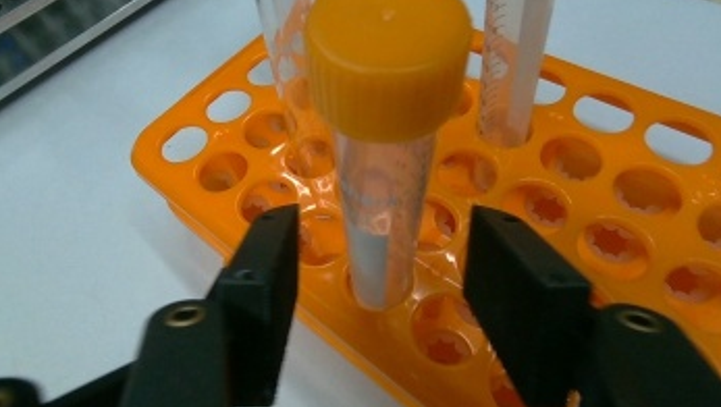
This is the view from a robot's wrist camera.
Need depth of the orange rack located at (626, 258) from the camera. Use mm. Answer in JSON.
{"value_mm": 125}
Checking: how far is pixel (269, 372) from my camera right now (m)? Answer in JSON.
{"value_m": 0.071}
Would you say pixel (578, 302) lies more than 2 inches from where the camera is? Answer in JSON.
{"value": true}
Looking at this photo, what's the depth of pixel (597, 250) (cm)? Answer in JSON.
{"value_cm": 12.5}
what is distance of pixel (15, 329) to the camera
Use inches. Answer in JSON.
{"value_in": 7.1}
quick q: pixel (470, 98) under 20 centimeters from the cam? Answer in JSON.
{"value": true}
